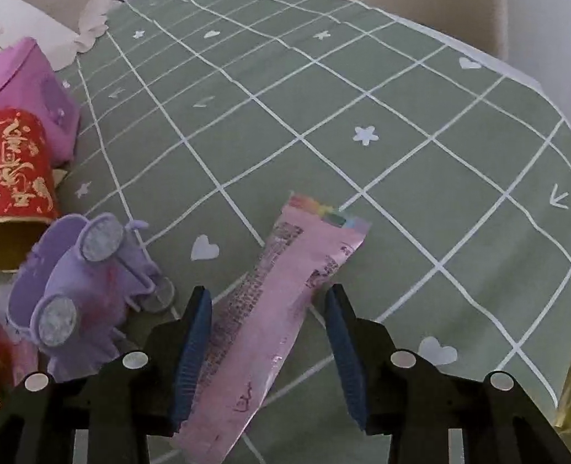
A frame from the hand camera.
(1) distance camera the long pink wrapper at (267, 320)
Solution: ~0.120 m.
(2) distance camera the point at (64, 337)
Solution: ~0.092 m.
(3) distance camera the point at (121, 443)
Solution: ~0.051 m.
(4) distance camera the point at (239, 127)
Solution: ~0.188 m.
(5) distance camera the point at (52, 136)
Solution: ~0.191 m.
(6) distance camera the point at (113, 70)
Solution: ~0.273 m.
